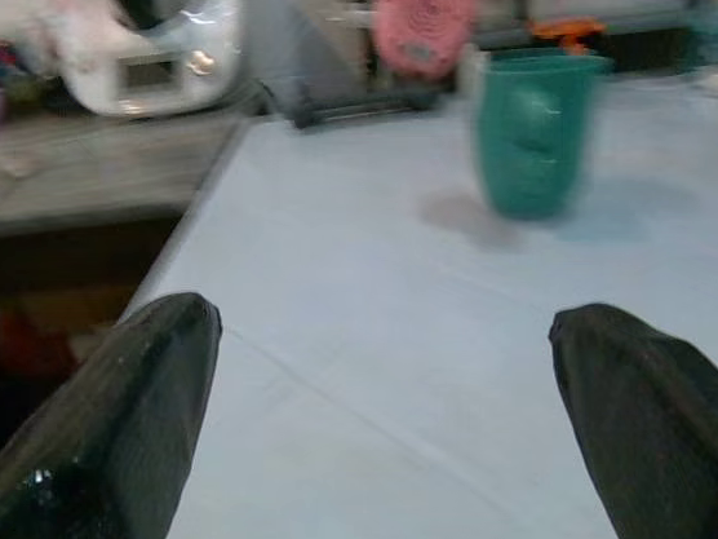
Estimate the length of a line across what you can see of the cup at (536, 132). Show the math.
Real size ~ 7.0 cm
Endpoints: (473, 115), (584, 145)
Apparent size = sqrt((584 - 473)**2 + (145 - 115)**2) = 115 px
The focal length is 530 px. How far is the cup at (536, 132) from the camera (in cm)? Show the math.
Depth = focal length * real size / apparent size = 530 * 7.0 / 115 = 32.3 cm
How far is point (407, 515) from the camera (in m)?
0.161
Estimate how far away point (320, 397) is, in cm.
21.6
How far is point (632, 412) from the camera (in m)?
0.075
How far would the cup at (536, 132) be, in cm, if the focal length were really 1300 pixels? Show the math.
Depth = focal length * real size / apparent size = 1300 * 7.0 / 115 = 79.1 cm
